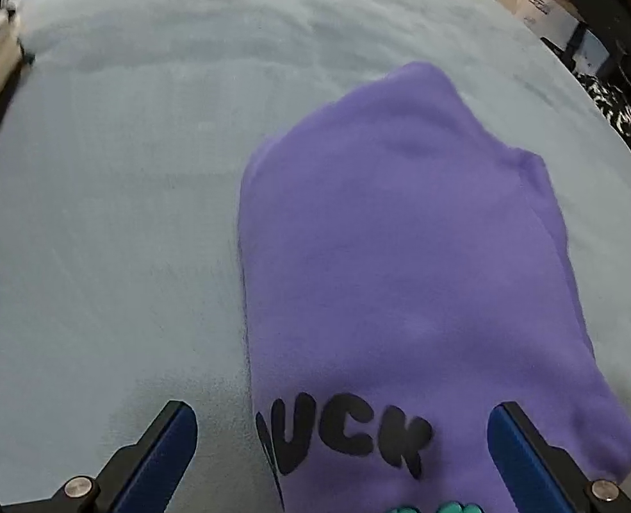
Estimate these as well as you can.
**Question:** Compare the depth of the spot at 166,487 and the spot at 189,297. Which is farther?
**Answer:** spot at 189,297

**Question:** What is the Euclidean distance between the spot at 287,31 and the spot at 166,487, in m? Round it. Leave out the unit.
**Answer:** 0.44

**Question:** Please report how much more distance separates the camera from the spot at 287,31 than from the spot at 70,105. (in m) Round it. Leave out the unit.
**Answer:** 0.11

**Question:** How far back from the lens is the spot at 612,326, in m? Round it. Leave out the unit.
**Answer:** 0.28

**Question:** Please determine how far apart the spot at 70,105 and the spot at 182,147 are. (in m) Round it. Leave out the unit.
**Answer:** 0.13

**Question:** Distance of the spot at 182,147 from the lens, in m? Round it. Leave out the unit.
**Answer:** 0.27

